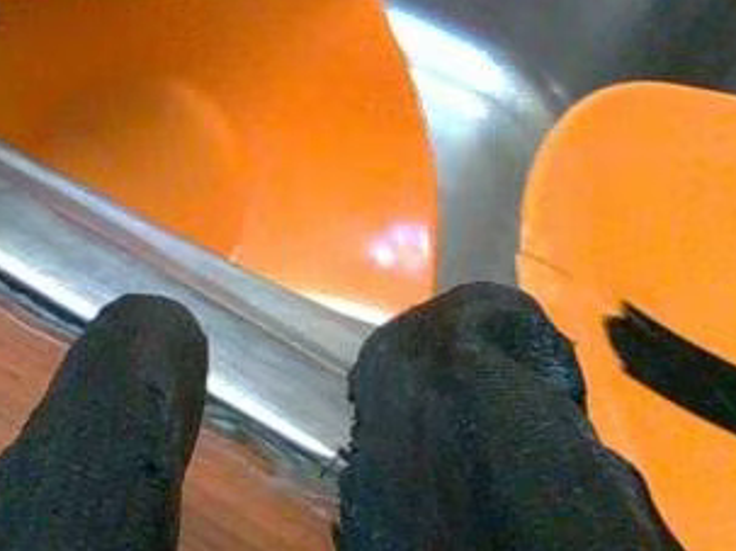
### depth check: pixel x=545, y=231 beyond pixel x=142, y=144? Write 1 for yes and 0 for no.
0

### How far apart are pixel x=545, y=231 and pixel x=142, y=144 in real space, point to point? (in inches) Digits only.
7.8

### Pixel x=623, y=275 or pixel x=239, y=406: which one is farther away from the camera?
pixel x=623, y=275

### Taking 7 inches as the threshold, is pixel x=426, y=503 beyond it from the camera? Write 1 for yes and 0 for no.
0

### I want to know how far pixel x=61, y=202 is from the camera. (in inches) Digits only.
6.9

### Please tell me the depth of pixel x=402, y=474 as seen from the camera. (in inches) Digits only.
3.5

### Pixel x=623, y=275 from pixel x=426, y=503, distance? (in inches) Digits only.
4.9

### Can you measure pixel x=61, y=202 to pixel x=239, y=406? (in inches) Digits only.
2.1

